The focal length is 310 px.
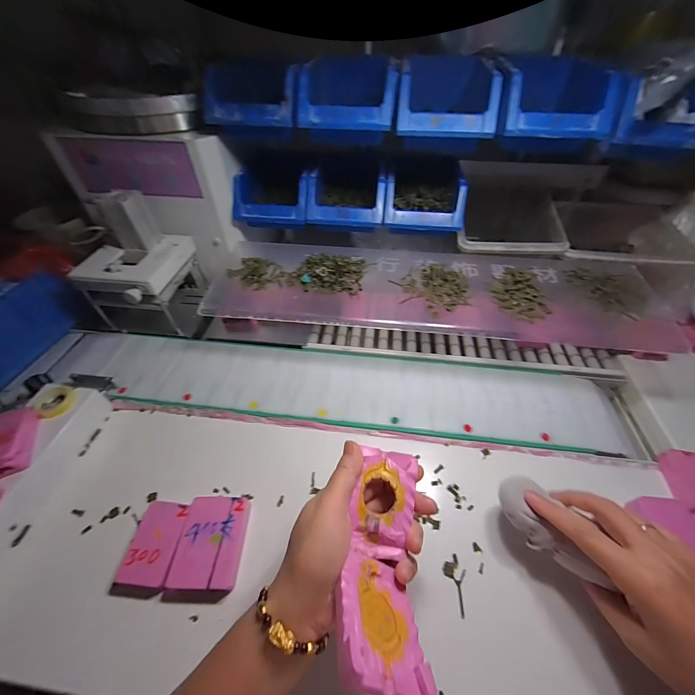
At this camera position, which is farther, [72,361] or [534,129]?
[72,361]

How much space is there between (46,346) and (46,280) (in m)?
0.11

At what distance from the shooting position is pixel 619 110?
0.37m

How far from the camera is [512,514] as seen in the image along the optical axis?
0.959 feet

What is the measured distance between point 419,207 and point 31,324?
63.4 cm

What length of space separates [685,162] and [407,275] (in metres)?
0.46

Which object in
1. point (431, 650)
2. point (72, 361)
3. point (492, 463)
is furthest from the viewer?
point (72, 361)

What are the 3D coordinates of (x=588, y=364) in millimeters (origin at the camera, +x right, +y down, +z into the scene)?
(376, 27, 478)

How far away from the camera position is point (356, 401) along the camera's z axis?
0.42m

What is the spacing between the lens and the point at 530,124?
384 millimetres

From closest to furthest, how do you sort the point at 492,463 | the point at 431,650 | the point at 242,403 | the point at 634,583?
the point at 634,583
the point at 431,650
the point at 492,463
the point at 242,403

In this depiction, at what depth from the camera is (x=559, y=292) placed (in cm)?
44.4

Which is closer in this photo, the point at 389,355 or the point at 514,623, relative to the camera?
the point at 514,623

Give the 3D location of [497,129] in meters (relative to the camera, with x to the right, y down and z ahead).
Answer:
(0.190, -0.275, 0.388)

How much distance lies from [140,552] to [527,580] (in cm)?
37.4

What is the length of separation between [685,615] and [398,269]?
41.8 centimetres

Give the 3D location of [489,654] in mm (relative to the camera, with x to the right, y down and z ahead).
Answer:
(122, 264, 264)

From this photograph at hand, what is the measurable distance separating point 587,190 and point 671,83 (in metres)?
0.28

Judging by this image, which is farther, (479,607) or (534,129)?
(534,129)

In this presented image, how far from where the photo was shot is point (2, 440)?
0.32 meters

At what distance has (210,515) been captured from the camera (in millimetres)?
317

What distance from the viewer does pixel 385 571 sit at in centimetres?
23.4

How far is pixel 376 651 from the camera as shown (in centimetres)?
18.3
